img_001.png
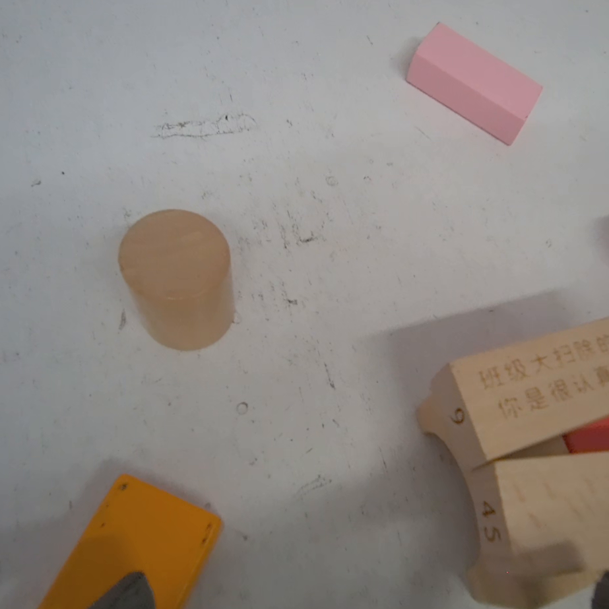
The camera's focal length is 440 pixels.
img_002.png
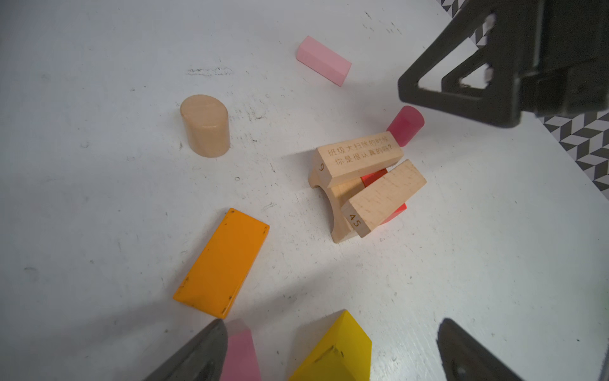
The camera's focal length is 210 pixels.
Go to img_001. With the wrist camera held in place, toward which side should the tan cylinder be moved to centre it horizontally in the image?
Right.
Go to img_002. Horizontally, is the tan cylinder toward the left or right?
Left.
